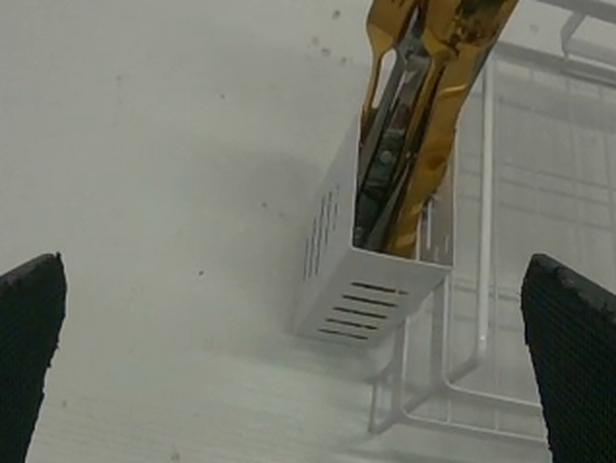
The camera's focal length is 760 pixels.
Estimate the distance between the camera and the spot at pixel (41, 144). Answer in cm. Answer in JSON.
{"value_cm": 44.6}
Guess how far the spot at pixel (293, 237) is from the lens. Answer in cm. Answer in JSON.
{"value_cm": 45.8}
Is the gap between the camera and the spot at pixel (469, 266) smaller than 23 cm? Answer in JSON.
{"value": false}
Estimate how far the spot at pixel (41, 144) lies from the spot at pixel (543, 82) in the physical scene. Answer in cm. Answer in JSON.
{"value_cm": 36.0}
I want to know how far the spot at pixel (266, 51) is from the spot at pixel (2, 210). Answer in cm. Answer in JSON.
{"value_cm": 20.2}
